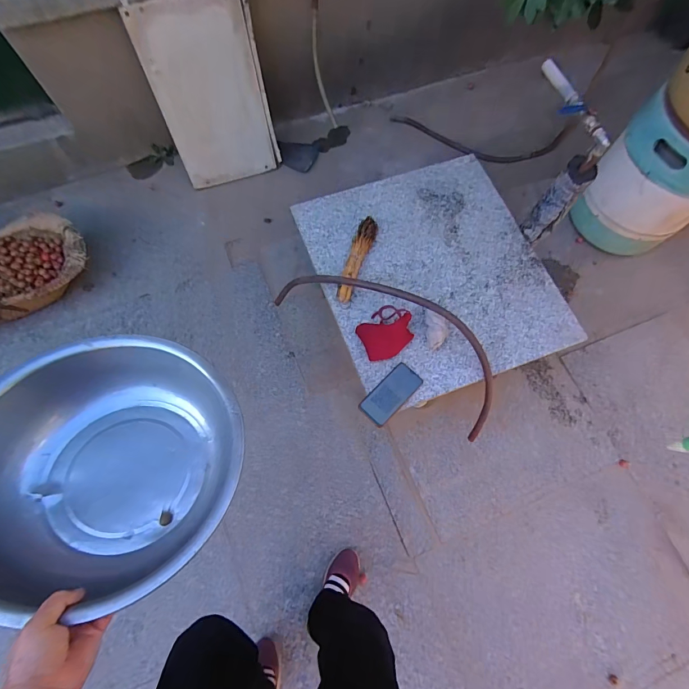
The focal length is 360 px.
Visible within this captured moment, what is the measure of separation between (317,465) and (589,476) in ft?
3.15

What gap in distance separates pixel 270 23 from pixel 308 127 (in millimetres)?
405

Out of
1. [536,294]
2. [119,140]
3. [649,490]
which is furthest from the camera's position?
[119,140]

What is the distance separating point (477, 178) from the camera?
1186 millimetres

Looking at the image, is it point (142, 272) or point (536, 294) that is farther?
point (142, 272)

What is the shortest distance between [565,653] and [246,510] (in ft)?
3.56

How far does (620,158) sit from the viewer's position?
1.31 meters

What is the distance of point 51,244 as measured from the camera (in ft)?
4.89

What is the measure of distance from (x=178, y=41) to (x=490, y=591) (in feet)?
6.95

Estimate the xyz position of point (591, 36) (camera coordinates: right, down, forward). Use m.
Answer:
(1.153, -1.422, 1.806)

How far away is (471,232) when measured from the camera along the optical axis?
3.587 ft

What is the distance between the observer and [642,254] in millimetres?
1568

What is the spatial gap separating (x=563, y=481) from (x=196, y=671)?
1205 millimetres

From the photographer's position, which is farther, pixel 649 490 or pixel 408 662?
pixel 649 490

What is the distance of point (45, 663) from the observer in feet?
1.10

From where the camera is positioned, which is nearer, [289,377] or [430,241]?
[430,241]

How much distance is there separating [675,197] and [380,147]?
1.20 meters

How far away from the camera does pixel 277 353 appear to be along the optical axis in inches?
54.30

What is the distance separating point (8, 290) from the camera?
4.650ft

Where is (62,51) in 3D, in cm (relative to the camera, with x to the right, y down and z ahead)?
(-104.2, -106.9, 141.8)

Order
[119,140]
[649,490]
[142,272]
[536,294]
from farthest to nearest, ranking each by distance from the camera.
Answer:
[119,140]
[142,272]
[649,490]
[536,294]

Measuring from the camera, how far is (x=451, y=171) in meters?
1.19

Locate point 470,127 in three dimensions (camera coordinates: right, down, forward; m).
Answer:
(0.735, -1.250, 2.214)
